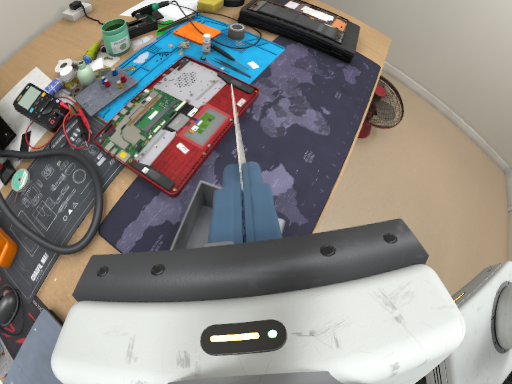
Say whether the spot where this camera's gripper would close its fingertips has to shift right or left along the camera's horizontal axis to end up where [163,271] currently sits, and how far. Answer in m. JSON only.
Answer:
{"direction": "left", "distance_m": 0.019}

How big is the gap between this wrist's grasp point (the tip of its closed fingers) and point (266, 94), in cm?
42.7

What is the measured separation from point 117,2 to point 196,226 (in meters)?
0.872

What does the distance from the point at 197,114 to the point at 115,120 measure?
0.164 m

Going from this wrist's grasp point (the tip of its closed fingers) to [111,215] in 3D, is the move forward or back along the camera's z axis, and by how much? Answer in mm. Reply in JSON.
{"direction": "forward", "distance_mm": 218}

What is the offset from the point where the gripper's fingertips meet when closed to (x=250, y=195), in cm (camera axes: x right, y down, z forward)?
(0.6, 1.1, -4.0)

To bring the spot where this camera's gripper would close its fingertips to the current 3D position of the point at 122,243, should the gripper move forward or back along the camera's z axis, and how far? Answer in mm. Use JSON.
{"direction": "forward", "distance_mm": 204}

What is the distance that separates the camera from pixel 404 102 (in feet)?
5.928

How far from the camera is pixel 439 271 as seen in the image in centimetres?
125.4

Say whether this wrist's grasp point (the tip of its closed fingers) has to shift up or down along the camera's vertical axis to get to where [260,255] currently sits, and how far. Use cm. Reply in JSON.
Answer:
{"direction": "down", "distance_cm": 2.8}

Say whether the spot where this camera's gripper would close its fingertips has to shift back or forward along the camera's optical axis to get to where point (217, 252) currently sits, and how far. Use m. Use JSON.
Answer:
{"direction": "back", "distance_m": 0.088}

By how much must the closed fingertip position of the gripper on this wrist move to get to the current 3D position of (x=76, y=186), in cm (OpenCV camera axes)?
(-31.5, 0.0, 22.3)

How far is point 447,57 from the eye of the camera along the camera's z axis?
147.0 cm

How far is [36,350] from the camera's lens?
9.69 inches

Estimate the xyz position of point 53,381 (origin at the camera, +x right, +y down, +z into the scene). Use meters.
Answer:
(-0.317, 0.296, 0.233)

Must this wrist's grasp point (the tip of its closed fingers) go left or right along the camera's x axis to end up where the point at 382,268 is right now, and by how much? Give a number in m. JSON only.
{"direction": "right", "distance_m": 0.042}

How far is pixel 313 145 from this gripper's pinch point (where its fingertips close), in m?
0.369

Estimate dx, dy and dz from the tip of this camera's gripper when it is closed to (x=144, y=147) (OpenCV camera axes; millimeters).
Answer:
(-192, -70, 264)

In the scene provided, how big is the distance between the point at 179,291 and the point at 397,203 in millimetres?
1586

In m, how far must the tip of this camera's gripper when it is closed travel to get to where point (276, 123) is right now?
0.371
